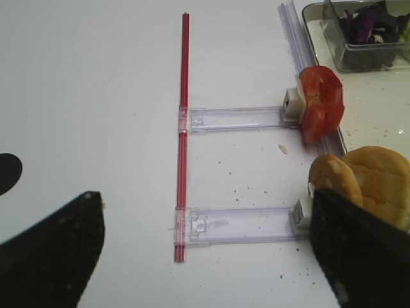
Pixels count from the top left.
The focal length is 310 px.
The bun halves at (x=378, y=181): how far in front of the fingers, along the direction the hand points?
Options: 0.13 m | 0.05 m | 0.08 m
0.13 m
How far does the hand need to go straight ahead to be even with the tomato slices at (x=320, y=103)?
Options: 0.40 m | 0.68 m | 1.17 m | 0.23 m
0.23 m
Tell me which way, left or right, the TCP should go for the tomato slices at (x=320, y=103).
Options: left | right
right
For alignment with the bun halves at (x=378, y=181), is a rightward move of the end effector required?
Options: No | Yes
Yes
